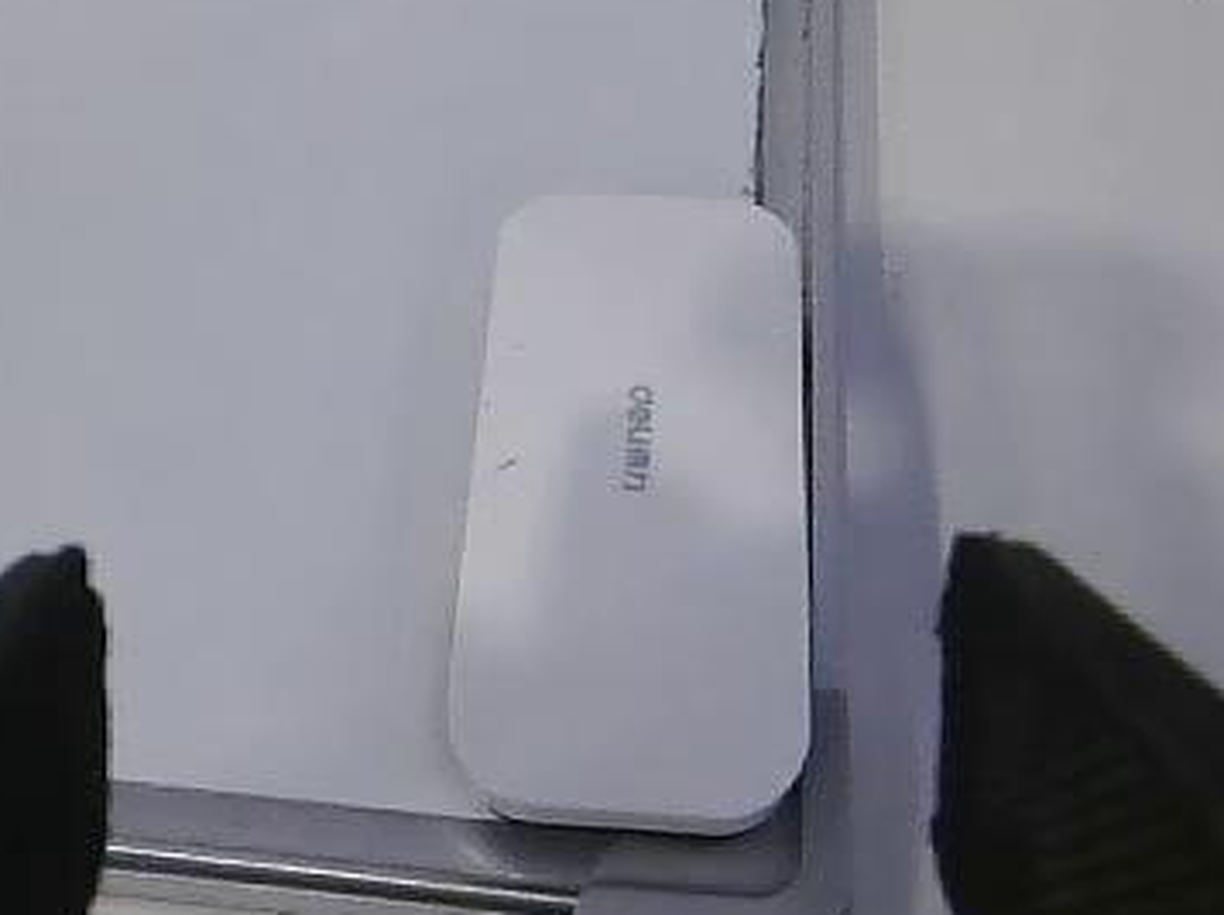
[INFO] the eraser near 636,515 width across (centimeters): 6.1
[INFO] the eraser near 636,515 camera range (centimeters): 30.3
